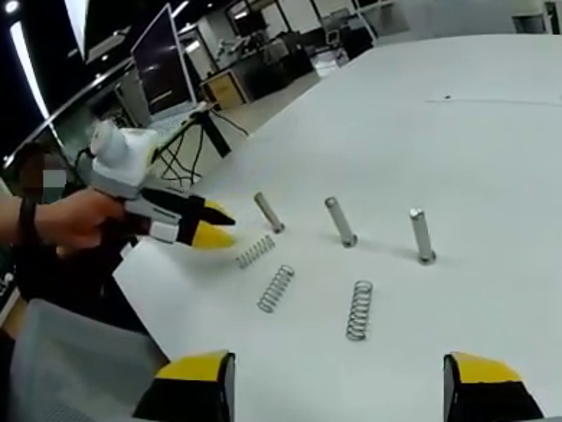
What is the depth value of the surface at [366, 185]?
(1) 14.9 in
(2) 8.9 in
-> (1) 14.9 in
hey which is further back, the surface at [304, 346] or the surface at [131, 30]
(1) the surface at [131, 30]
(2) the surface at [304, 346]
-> (1) the surface at [131, 30]
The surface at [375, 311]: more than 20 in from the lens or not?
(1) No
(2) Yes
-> (1) No
